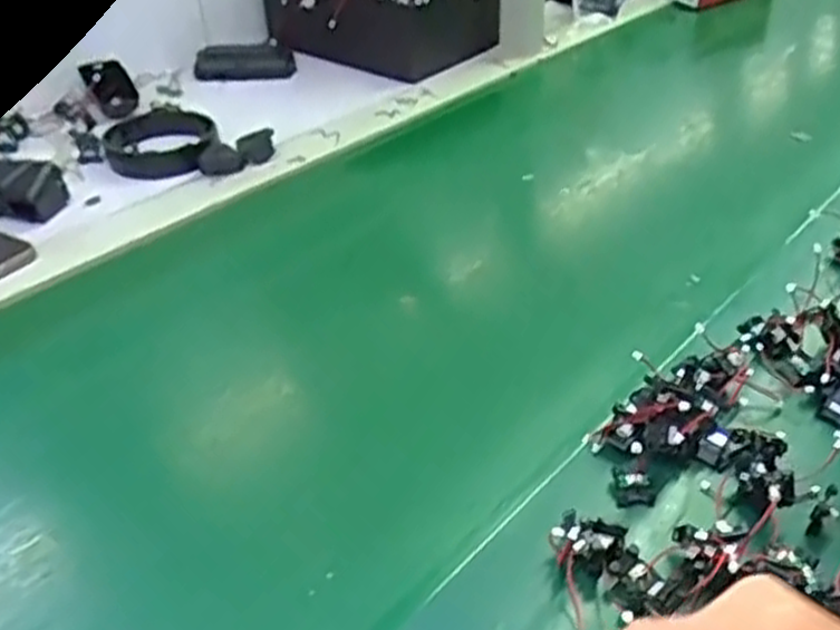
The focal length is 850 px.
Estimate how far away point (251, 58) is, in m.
0.93
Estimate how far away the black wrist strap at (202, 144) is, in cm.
77.5
